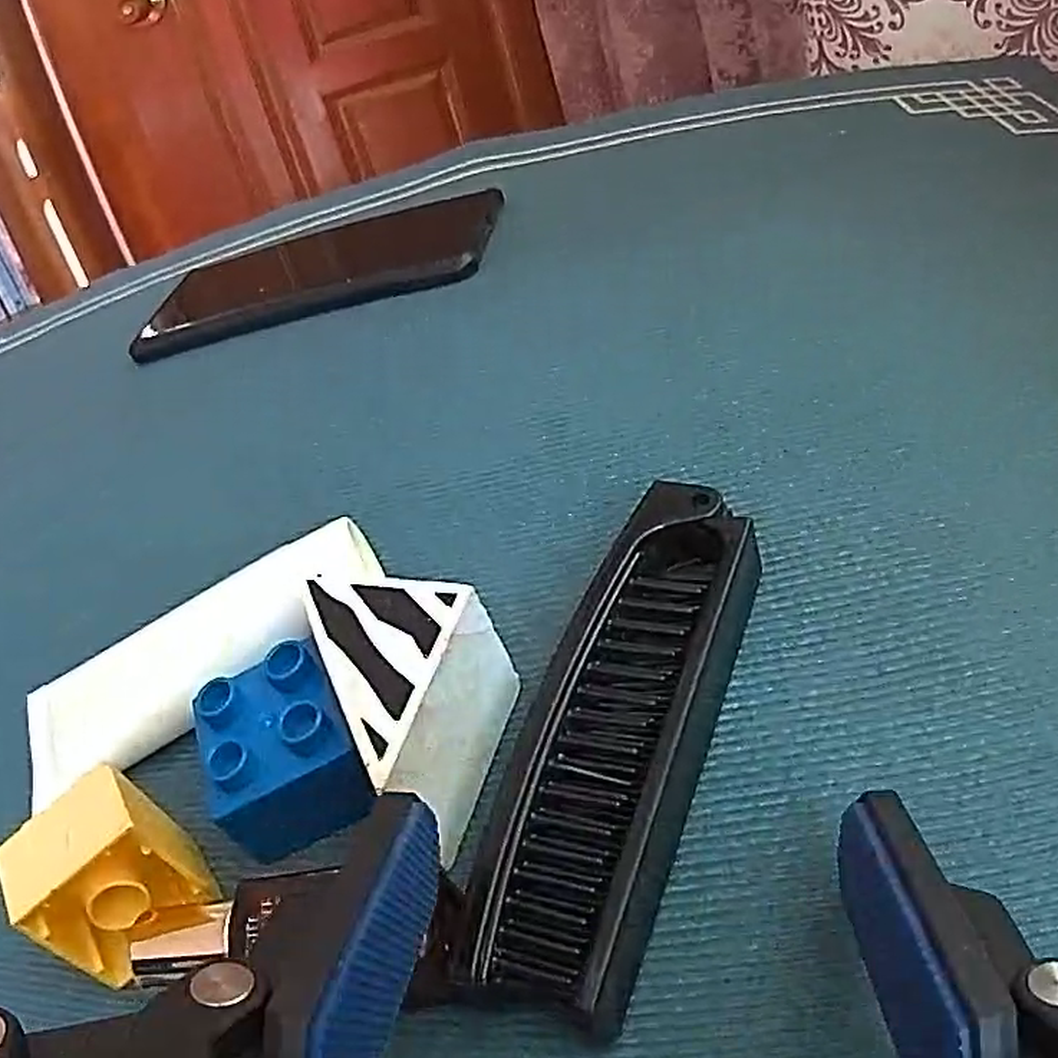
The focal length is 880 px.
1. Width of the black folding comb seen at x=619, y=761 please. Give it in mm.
29 millimeters.
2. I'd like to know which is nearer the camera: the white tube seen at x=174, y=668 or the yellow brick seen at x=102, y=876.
The yellow brick.
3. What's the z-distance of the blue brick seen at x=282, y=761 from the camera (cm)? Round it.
15 centimeters.
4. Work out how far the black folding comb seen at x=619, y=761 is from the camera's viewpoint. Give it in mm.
137 millimeters.
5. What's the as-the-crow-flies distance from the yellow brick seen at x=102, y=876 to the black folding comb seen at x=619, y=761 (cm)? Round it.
9 centimeters.
